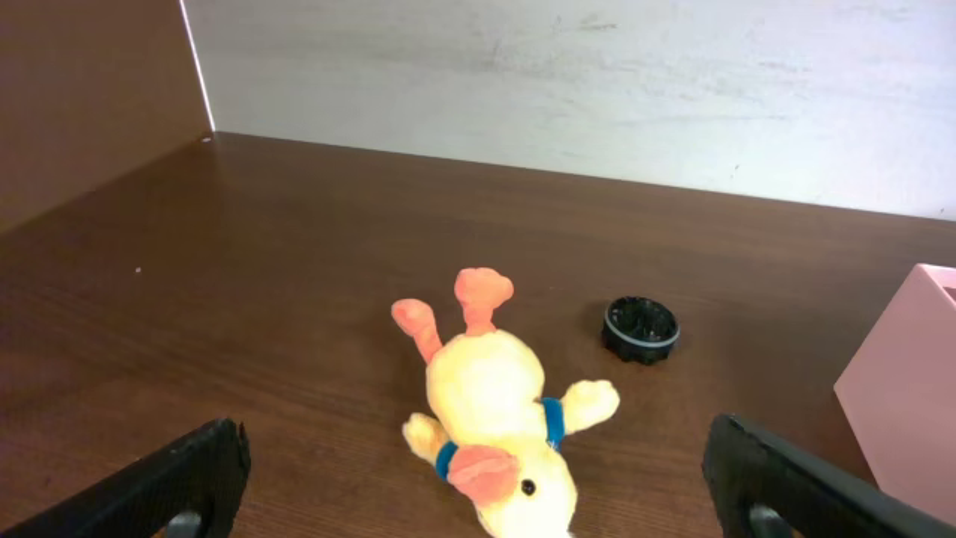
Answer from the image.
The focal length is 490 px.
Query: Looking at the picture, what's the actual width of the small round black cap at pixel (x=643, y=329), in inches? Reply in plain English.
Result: The width of the small round black cap at pixel (x=643, y=329) is 2.0 inches.
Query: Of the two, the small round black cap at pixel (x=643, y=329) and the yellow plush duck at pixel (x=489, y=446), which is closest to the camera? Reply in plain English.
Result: Between the small round black cap at pixel (x=643, y=329) and the yellow plush duck at pixel (x=489, y=446), the one more in the foreground is the yellow plush duck.
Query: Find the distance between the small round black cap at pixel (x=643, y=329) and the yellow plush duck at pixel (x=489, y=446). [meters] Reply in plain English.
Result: The distance of the small round black cap at pixel (x=643, y=329) from the yellow plush duck at pixel (x=489, y=446) is about 0.174 meters.
